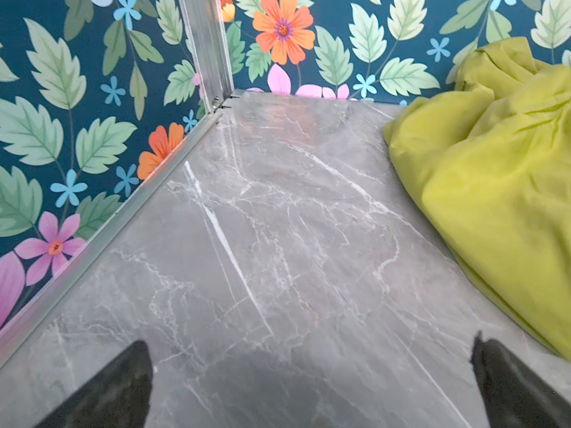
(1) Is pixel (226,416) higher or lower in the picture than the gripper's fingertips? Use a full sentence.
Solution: In the picture, pixel (226,416) appears lower than the gripper's fingertips.
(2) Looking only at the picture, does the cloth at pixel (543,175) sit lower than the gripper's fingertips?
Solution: No.
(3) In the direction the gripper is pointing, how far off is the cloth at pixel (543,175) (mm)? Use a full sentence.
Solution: In the gripper's forward direction, the gap from the tips to the cloth at pixel (543,175) measures 154 mm.
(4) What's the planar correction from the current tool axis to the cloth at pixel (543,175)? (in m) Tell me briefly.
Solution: It's 0.172 m to the right and 0.024 m down.
